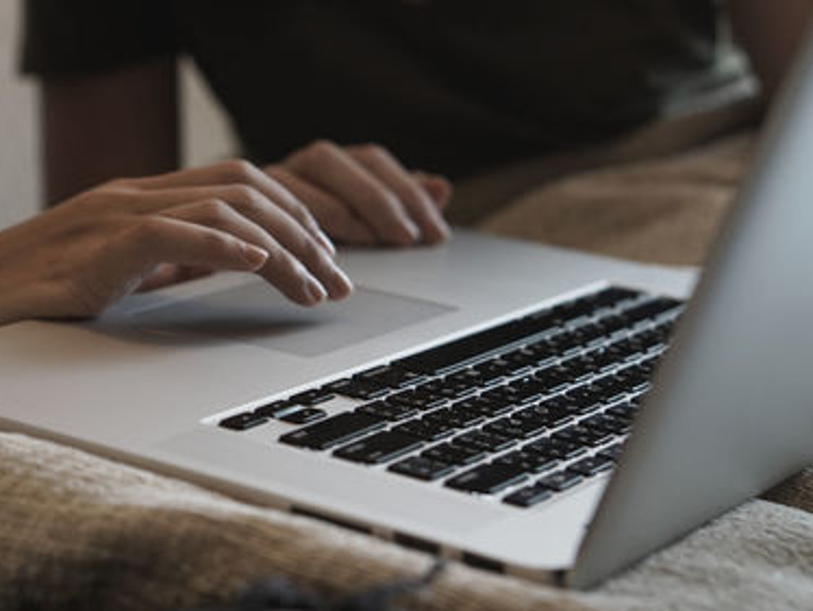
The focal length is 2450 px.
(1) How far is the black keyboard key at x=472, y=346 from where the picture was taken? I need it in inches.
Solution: 33.3in
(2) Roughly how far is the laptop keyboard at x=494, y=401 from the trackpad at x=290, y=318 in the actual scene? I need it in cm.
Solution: 12.7cm
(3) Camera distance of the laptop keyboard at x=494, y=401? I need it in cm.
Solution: 77.9cm
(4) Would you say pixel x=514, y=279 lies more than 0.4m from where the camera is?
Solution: yep
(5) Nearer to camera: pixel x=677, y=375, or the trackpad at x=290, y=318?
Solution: pixel x=677, y=375
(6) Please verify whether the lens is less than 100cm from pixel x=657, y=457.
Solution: yep
